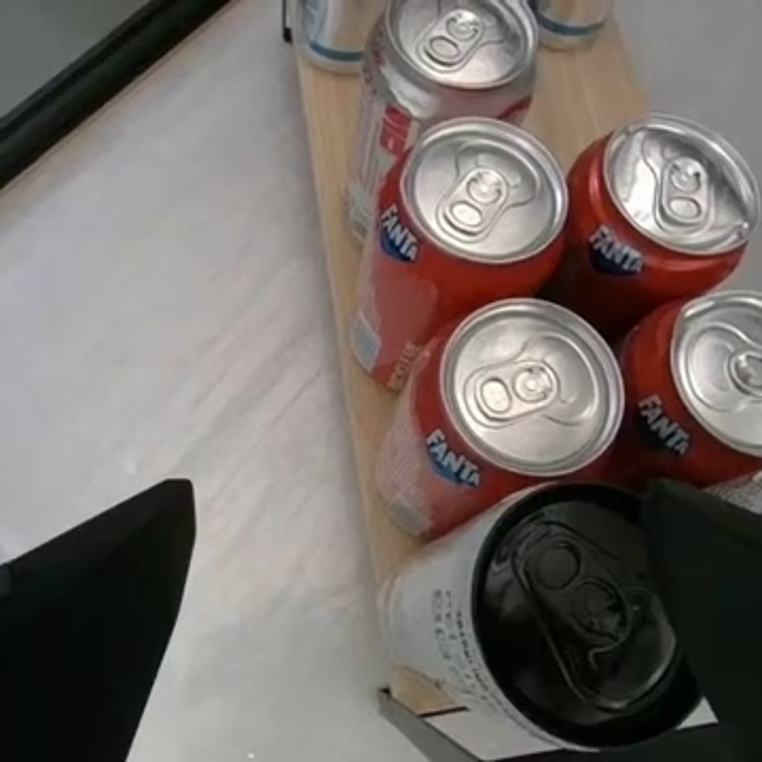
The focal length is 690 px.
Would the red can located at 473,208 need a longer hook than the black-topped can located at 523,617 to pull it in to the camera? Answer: yes
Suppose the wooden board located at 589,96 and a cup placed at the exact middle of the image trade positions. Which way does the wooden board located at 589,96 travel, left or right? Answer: left
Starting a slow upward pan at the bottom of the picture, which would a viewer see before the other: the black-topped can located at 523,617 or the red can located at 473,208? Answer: the black-topped can
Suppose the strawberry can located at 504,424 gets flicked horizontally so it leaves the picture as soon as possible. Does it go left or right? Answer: right
